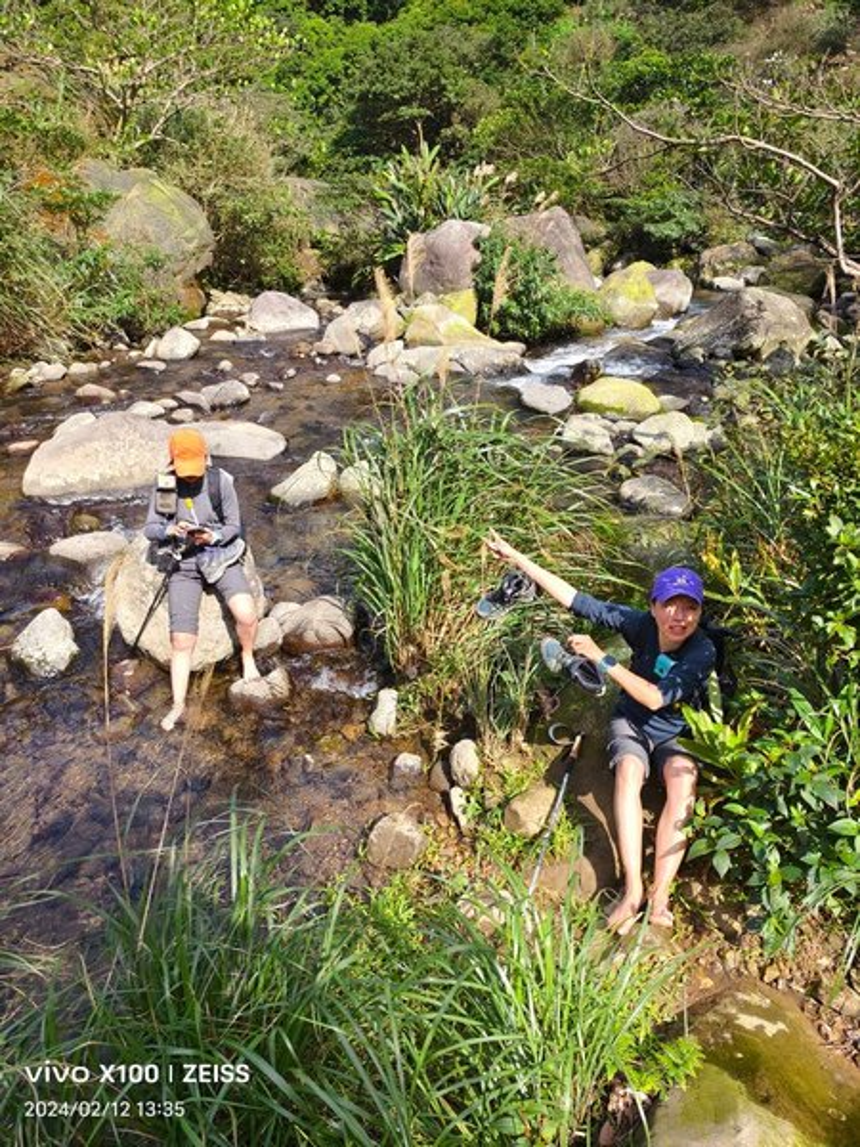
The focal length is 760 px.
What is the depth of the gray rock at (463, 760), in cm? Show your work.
Opposite edges: (462, 739), (468, 788)
Physical size ≈ 22.6 cm
Size in the image = √((468 − 462)² + (788 − 739)²) = 49 px
Distance from the camera = focal length × physical size ÷ size in the image = 760 × 22.6 ÷ 49 = 350.5 cm
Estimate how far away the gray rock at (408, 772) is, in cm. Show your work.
Opposite edges: (404, 752), (404, 788)
Physical size ≈ 18.0 cm
Size in the image = 788 − 752 = 36 px
Distance from the camera = focal length × physical size ÷ size in the image = 760 × 18.0 ÷ 36 = 380.0 cm
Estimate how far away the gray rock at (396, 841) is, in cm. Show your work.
Opposite edges: (366, 841), (427, 841)
Physical size ≈ 26.5 cm
Size in the image = 427 − 366 = 61 px
Distance from the camera = focal length × physical size ÷ size in the image = 760 × 26.5 ÷ 61 = 330.2 cm
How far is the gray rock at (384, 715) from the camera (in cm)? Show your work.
Opposite edges: (384, 688), (381, 737)
Physical size ≈ 26.5 cm
Size in the image = √((384 − 381)² + (737 − 688)²) = 49 px
Distance from the camera = focal length × physical size ÷ size in the image = 760 × 26.5 ÷ 49 = 411.0 cm
